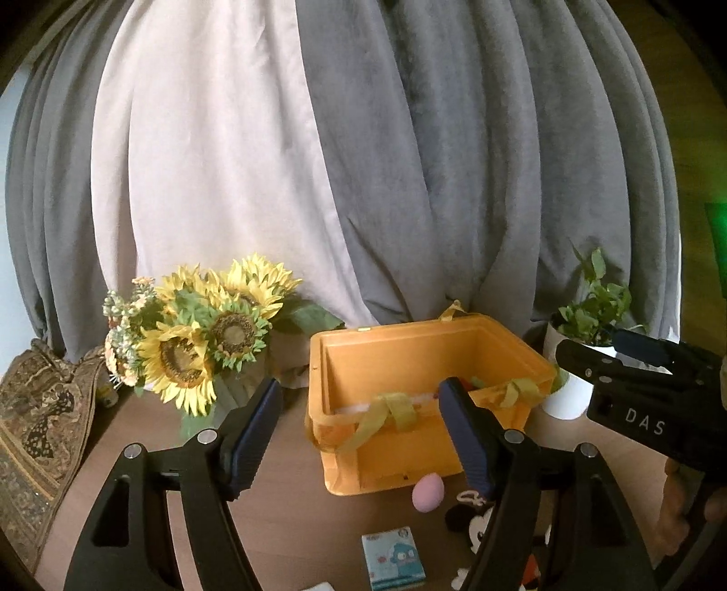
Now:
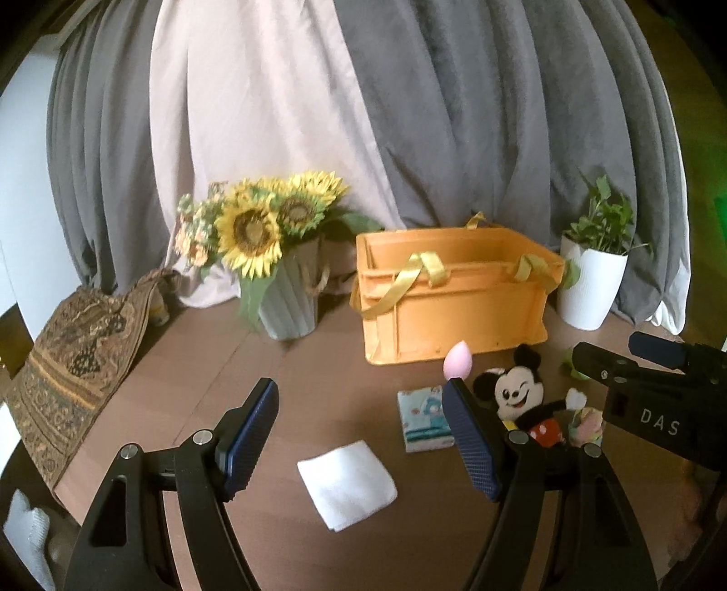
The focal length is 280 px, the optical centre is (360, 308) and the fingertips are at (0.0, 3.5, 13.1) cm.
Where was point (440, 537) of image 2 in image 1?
out of view
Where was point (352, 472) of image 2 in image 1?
out of view
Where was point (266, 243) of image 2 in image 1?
[197, 377]
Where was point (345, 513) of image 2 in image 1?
out of view
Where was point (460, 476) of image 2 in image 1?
out of view
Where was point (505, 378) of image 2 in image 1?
[480, 521]
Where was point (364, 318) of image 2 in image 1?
[321, 449]
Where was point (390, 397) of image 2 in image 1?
[354, 536]
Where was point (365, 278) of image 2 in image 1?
[320, 426]
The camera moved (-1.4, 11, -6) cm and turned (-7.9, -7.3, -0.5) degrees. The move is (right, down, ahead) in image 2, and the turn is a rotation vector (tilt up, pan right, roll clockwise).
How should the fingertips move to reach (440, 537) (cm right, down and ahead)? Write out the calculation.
Match in image 1: out of view, so can't triangulate
Estimated depth ≈ 17.6 cm
Right of the camera ≈ 7.1 cm
Down from the camera ≈ 19.9 cm
From the fingertips = (right, down, depth) - fingertips = (7.1, 19.9, 17.6) - (0.0, 3.5, 13.1) = (7.1, 16.4, 4.5) cm
Is that point where the fingertips would close? no
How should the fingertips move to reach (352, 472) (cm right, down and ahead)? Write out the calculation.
Match in image 1: out of view, so can't triangulate
Estimated depth ≈ 24.0 cm
Right of the camera ≈ -0.7 cm
Down from the camera ≈ 16.0 cm
From the fingertips = (right, down, depth) - fingertips = (-0.7, 16.0, 24.0) - (0.0, 3.5, 13.1) = (-0.7, 12.5, 10.9) cm
Is that point where the fingertips would close? no
